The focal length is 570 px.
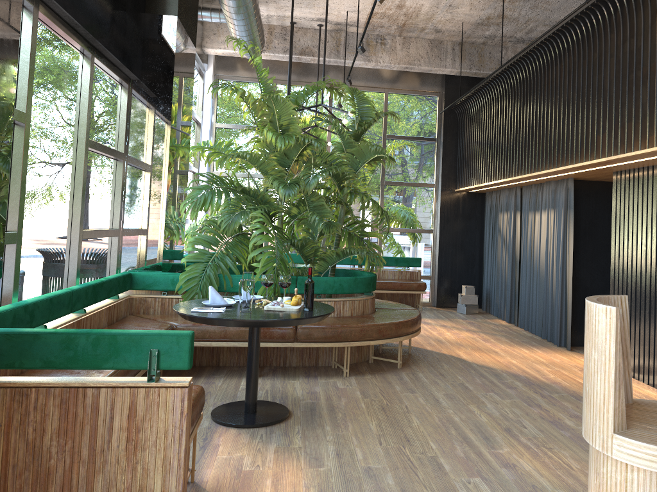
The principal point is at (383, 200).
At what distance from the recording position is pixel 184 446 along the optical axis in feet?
8.05

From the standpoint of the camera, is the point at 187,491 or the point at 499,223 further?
the point at 499,223

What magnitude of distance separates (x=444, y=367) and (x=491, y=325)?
282 cm

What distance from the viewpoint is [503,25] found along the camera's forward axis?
28.0 ft

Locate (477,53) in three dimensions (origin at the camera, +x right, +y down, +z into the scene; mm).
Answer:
(1552, -2433, 9412)

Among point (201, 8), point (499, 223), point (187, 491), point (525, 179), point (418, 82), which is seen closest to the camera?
point (187, 491)

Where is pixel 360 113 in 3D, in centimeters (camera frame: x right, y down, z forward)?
(-25, -98, 637)

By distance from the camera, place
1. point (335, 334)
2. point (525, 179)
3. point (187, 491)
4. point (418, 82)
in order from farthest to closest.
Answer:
point (418, 82) > point (525, 179) > point (335, 334) > point (187, 491)

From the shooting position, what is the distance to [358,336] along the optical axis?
16.6ft

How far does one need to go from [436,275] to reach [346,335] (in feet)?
16.6

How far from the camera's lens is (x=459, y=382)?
16.6 feet

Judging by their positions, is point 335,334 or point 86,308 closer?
point 86,308

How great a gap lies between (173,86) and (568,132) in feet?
13.1

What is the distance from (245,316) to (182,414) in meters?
1.11

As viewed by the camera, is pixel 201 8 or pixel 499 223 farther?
pixel 499 223

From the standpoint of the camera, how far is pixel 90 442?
94.4 inches

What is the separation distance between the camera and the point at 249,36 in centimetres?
669

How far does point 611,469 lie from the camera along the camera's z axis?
6.13 feet

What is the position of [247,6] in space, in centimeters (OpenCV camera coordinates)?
(-139, -199, 584)

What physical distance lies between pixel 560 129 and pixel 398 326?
2.77 m

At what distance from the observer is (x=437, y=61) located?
9308 mm

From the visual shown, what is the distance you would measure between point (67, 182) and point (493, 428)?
3.49 metres

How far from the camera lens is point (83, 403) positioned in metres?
2.40
